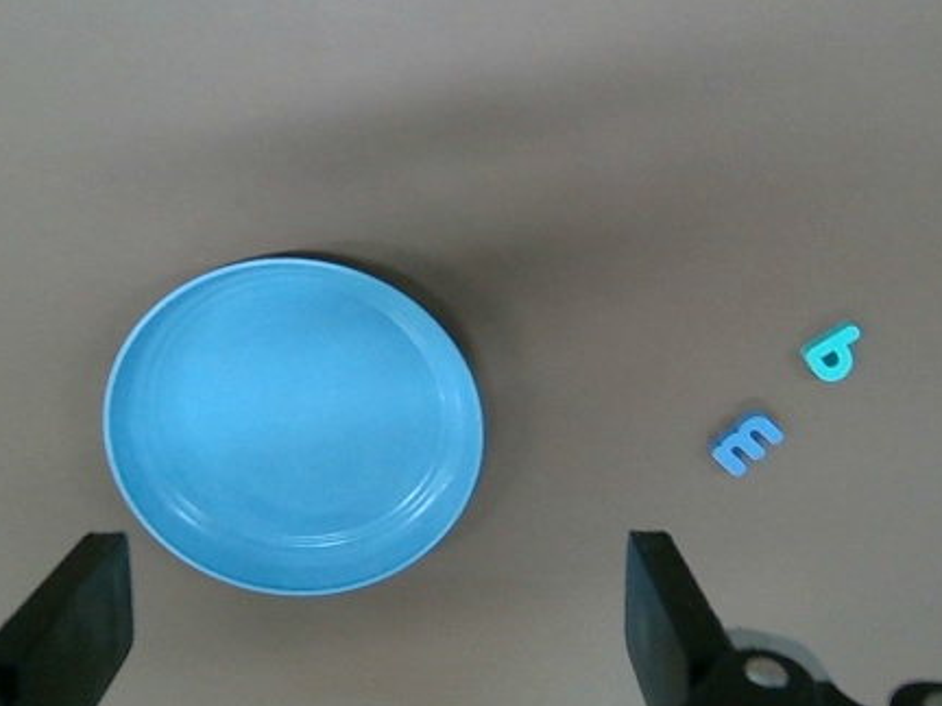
Can I get the width of the blue plate?
19.7cm

